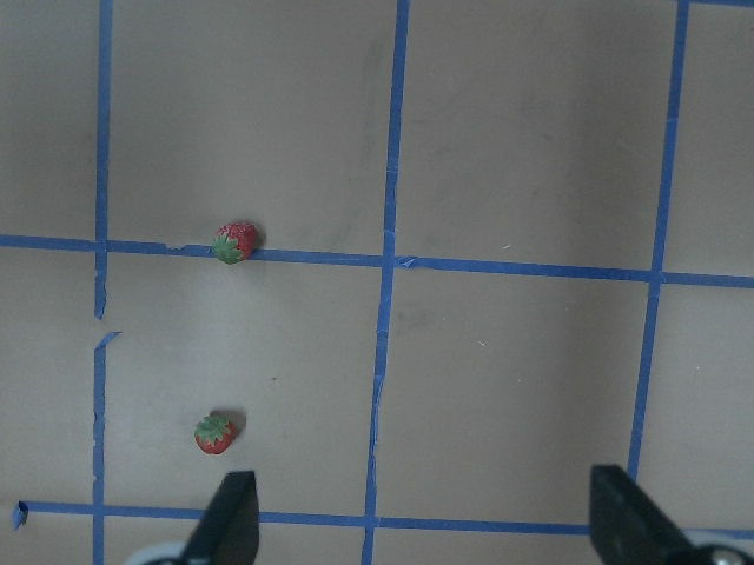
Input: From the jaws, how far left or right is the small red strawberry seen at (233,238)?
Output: 0.131 metres to the left
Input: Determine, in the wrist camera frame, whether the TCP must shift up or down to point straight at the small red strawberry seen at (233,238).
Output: Up
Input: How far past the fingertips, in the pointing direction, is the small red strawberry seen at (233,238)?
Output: ~0.283 metres
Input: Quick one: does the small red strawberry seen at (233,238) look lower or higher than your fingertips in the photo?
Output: Higher
